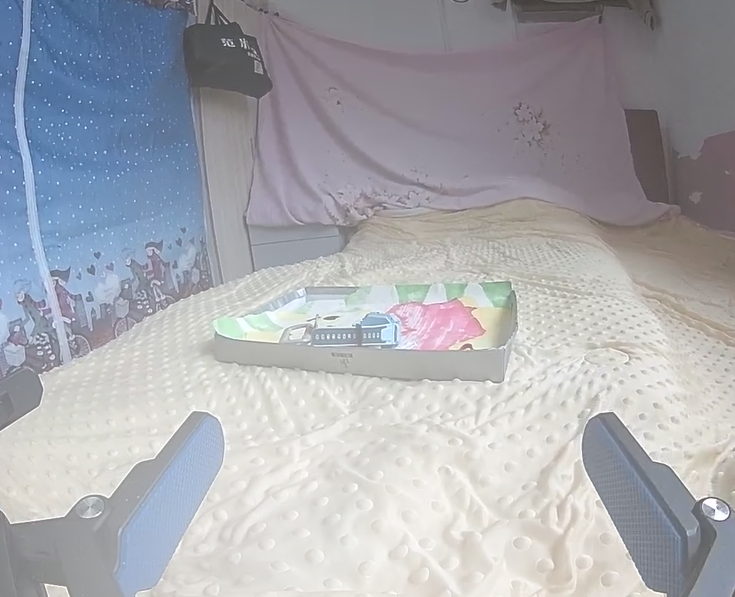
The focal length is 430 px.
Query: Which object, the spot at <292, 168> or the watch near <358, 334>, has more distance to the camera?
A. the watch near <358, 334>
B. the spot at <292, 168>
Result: B.
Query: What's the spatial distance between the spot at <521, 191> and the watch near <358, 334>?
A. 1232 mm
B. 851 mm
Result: A.
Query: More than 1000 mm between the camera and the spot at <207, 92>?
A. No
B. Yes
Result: B.
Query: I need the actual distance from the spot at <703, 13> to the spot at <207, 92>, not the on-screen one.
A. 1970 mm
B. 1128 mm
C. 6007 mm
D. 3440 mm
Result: A.
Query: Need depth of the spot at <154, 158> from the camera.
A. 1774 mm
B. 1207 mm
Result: B.
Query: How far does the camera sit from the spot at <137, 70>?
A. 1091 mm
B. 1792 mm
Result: A.
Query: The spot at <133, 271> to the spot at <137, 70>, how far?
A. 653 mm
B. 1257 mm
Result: A.
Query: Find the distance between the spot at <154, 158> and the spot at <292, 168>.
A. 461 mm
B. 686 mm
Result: B.
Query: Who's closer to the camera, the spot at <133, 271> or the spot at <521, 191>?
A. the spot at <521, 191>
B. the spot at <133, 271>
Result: B.
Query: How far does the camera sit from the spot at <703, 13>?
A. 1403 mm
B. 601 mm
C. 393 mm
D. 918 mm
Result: D.
